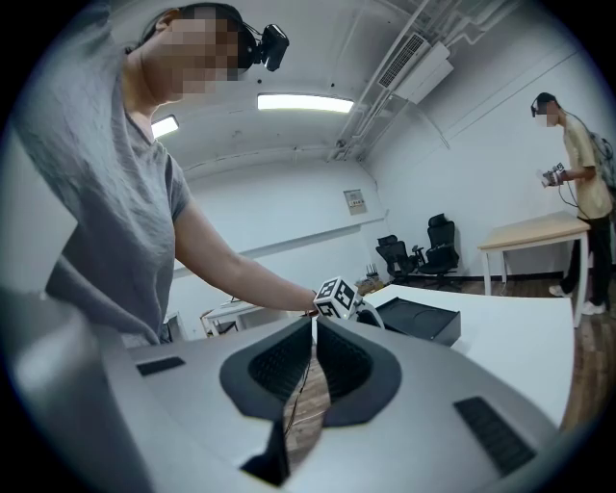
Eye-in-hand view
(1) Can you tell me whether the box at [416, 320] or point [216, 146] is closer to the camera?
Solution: The box at [416, 320].
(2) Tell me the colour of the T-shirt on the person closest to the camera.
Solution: The closest person's T-shirt is grey.
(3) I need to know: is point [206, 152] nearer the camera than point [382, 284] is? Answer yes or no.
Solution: Yes.
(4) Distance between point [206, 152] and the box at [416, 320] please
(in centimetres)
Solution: 308 cm.
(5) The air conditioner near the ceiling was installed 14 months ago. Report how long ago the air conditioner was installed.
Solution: 14 months ago
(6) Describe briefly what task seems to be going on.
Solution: Handling items at a table with hand-held grippers
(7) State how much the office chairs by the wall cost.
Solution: Can't tell the price from the photo
